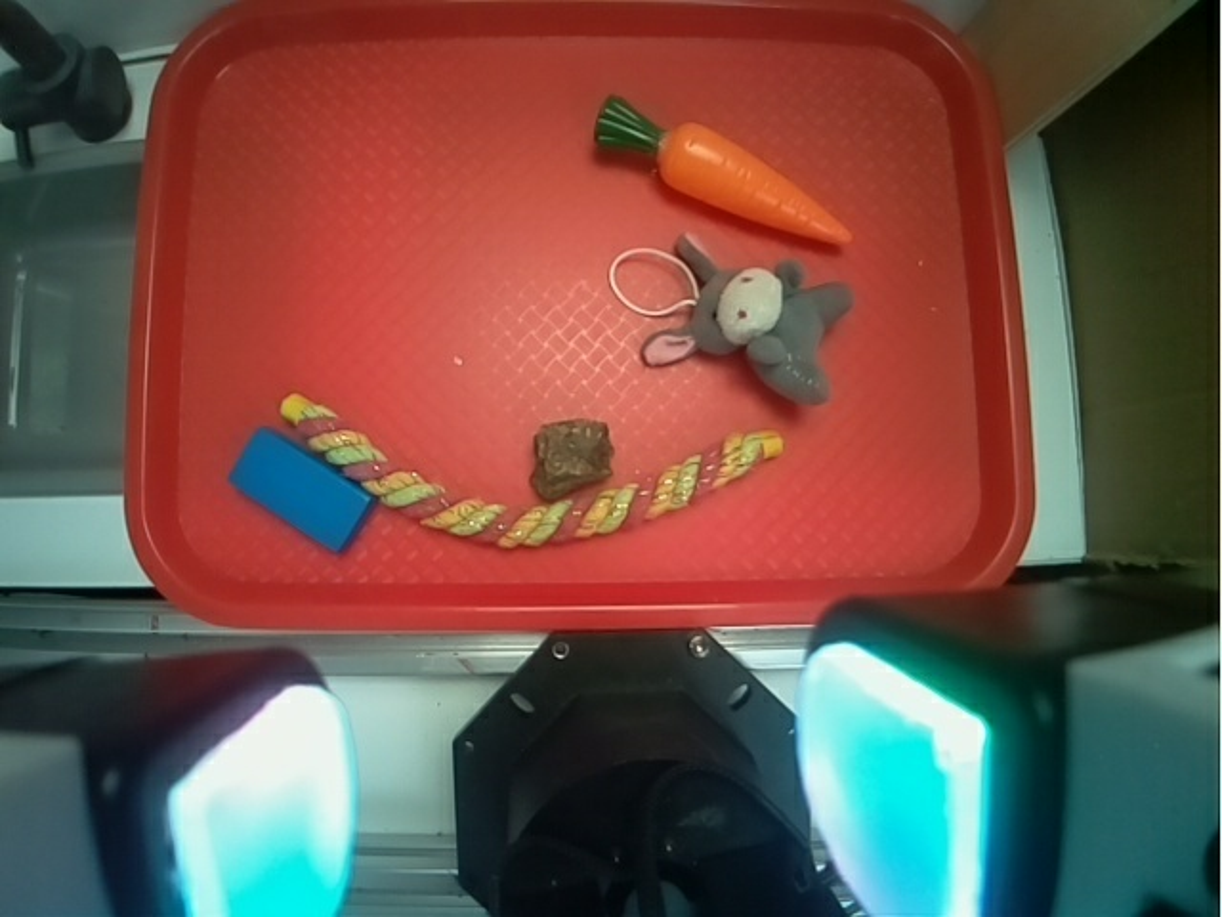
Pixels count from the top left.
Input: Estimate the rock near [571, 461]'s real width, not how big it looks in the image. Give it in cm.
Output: 3.3 cm.
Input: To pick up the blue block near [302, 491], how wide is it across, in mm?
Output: 31 mm.
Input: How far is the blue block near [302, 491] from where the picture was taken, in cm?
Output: 27.3 cm.
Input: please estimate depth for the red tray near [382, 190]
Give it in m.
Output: 0.293 m.
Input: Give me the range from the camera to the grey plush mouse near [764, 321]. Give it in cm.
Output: 25.8 cm.
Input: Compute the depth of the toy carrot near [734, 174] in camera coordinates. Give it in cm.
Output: 27.4 cm.
